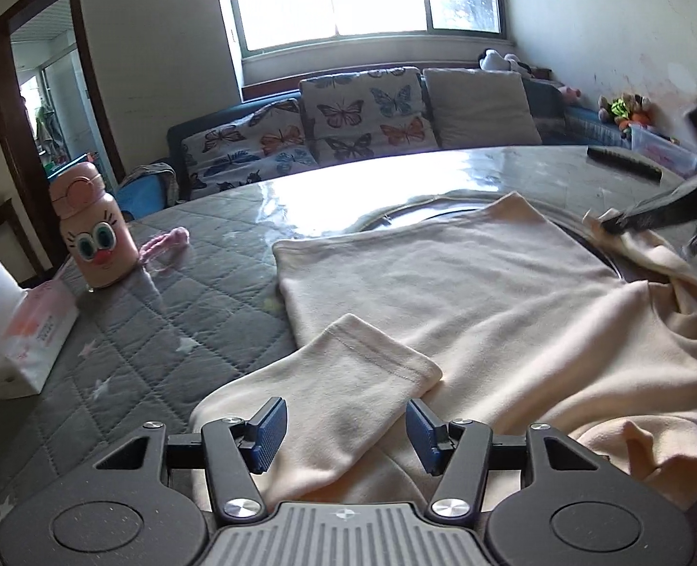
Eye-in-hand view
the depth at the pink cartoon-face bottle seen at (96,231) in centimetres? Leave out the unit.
34.0

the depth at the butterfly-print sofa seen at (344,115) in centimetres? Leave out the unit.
164.4

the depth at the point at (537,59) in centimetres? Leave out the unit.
208.3

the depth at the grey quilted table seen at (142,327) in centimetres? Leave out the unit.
29.8

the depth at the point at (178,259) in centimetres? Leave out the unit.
39.2

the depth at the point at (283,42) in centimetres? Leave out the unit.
219.5

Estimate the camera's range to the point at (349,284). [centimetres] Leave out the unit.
29.8

